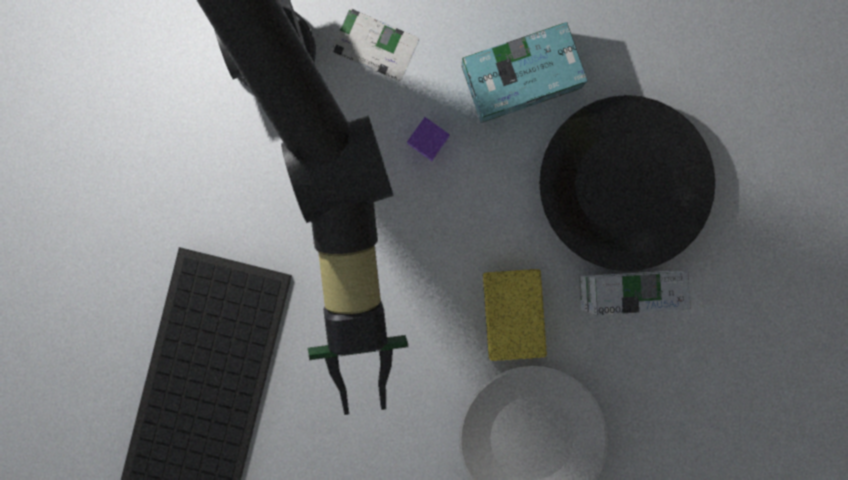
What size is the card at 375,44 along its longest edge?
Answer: It's about 9 cm long.
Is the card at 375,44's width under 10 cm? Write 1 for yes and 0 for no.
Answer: 1
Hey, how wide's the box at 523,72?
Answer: roughly 7 cm
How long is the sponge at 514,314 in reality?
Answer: My estimate is 10 cm.
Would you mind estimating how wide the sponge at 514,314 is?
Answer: Approximately 6 cm.
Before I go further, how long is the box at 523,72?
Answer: About 12 cm.
